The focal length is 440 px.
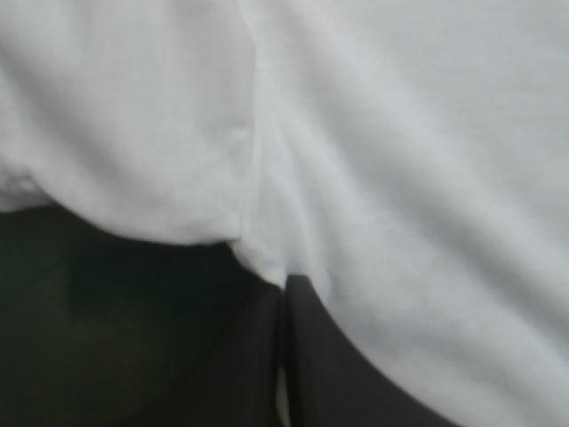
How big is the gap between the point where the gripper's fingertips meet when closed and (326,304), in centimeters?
1.2

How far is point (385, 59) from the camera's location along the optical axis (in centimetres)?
12.1

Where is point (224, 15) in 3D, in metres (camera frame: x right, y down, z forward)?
(-0.015, -0.045, 0.114)

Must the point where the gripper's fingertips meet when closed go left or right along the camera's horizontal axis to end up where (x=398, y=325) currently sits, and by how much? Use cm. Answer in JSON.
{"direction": "right", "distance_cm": 3.2}

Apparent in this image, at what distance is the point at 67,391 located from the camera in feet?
0.40

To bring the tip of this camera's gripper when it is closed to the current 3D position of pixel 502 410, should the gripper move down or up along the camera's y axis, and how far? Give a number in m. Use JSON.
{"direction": "down", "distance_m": 0.033}

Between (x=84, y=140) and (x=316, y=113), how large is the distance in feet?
0.20

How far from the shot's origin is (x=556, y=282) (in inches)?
4.96

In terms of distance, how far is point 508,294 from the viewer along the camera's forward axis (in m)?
0.13

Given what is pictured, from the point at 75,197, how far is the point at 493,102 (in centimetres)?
11.6

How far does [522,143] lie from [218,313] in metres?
0.10

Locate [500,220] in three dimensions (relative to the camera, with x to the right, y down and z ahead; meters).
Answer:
(0.062, 0.008, 0.125)

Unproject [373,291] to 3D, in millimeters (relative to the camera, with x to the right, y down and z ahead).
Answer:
(26, 28, 123)

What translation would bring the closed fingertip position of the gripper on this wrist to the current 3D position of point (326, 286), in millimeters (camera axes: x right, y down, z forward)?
(11, -5, 3)

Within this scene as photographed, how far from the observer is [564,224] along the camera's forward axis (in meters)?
0.13

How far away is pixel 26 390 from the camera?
0.393ft

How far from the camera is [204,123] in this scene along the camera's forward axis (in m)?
0.12

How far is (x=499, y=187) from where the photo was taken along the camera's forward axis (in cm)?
12.6

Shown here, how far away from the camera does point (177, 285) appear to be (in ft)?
0.40

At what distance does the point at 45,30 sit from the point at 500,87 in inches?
4.74

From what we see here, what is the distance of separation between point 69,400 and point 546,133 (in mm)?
152

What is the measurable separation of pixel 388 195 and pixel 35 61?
97 mm
